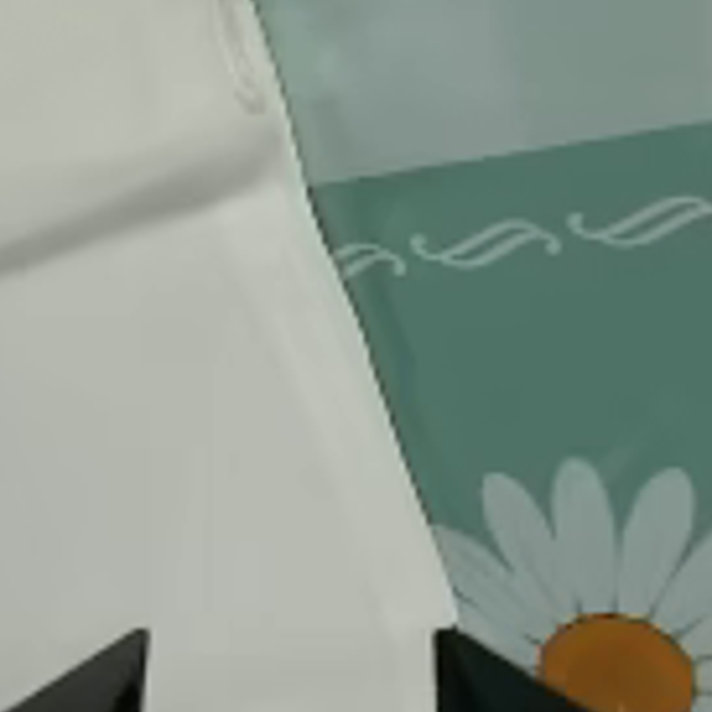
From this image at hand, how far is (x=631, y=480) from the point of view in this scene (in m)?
0.300

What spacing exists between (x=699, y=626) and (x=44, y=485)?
7.37 inches

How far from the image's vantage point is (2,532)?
14.06 inches

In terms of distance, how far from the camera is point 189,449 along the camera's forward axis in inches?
12.91

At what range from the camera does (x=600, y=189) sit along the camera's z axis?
0.898 feet

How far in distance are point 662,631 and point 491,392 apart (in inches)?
3.15

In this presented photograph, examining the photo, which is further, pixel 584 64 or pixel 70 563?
pixel 70 563

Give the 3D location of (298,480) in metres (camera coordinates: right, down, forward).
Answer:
(-0.016, 0.034, 0.323)

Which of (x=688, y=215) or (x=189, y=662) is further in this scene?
(x=189, y=662)

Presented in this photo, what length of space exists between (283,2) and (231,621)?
0.174 metres

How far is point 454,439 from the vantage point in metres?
0.308

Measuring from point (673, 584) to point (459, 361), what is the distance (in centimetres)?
8.1

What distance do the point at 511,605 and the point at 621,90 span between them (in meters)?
0.139

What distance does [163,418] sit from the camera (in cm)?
32.6

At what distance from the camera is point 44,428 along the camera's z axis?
1.112ft

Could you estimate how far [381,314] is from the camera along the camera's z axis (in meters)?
0.299

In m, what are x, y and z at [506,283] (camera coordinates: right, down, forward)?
(0.036, -0.017, 0.288)

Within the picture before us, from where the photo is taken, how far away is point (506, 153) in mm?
276

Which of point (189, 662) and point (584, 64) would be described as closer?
point (584, 64)

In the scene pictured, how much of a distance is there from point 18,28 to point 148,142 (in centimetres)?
4.2

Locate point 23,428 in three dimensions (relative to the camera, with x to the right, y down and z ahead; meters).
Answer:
(-0.097, 0.021, 0.341)
